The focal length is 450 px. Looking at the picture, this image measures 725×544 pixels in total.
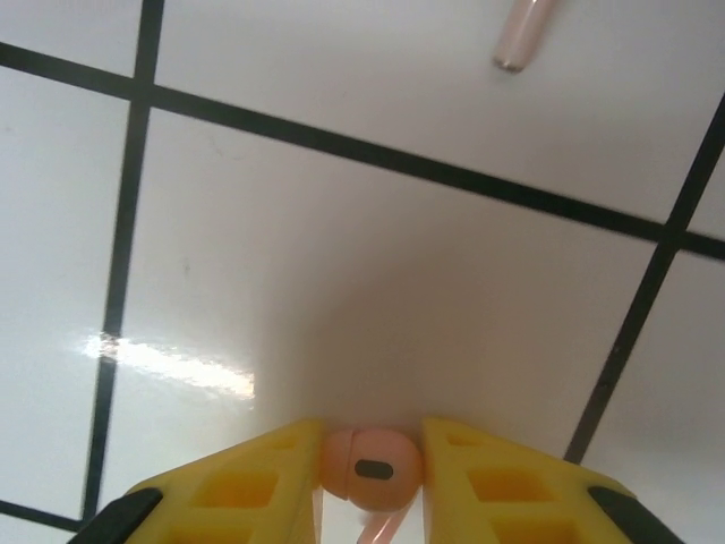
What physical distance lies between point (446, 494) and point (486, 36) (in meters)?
0.073

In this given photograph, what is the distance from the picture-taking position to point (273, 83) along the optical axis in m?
0.078

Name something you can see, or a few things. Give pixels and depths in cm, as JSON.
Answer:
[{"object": "loose earbud stem", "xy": [519, 34], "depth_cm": 7.2}, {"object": "pink earbud", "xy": [374, 465], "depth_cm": 8.3}, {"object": "tiled floor", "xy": [340, 227], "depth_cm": 8.4}]

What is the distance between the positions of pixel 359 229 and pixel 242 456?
44 millimetres

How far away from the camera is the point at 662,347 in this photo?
0.086 meters

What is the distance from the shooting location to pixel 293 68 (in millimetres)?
78

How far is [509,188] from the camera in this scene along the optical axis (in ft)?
0.264

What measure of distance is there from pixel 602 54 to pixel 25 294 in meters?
0.118

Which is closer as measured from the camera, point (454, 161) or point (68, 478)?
point (454, 161)

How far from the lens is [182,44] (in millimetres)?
78

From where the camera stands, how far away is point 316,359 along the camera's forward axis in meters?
0.091

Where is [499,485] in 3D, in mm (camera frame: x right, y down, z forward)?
(22, 33, 71)

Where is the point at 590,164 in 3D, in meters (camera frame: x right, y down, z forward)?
(0.040, -0.020, 0.078)

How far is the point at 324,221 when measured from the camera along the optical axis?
84 mm

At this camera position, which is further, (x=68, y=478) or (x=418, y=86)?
(x=68, y=478)

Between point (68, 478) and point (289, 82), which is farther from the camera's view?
point (68, 478)

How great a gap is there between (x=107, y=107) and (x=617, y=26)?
0.090m

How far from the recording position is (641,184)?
0.079m
